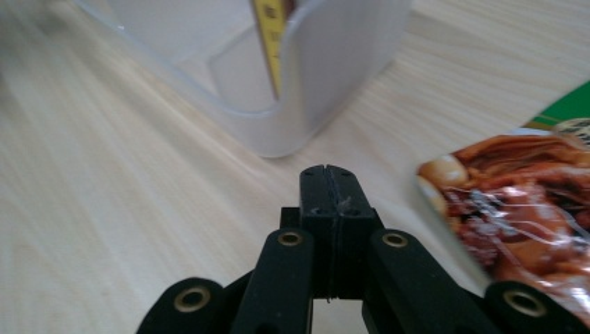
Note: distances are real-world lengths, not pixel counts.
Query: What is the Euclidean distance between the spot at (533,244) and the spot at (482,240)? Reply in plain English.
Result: 0.020 metres
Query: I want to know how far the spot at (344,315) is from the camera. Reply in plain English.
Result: That's 0.133 metres.
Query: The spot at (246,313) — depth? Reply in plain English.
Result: 0.050 metres from the camera.
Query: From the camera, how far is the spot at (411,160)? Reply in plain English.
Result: About 0.171 metres.
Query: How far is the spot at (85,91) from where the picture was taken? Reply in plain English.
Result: Maybe 0.228 metres.
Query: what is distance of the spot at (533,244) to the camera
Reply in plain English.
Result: The depth is 0.130 metres.
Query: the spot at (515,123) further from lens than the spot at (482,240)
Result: Yes
